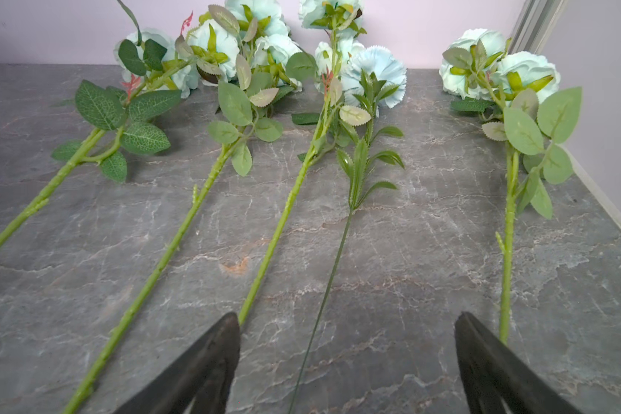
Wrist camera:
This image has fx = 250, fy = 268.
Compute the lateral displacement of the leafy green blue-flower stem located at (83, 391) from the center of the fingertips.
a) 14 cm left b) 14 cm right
a)
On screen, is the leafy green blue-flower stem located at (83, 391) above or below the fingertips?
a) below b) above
a)
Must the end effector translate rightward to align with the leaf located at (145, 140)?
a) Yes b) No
b)
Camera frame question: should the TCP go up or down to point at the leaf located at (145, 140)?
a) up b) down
a)
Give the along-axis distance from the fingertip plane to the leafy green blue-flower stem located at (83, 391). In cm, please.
1 cm
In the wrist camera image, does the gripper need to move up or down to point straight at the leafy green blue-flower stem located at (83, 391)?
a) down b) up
a)
